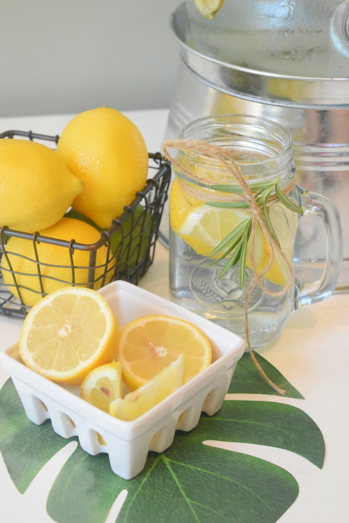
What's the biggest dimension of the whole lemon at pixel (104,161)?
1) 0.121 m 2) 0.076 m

2

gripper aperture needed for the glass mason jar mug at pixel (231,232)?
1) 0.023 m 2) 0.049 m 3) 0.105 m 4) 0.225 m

3

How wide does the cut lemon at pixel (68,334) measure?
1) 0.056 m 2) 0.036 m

1

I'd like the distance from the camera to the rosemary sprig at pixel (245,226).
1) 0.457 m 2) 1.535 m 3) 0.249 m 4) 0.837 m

1

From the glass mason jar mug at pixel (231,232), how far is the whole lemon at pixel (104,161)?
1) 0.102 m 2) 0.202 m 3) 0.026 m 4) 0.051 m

1

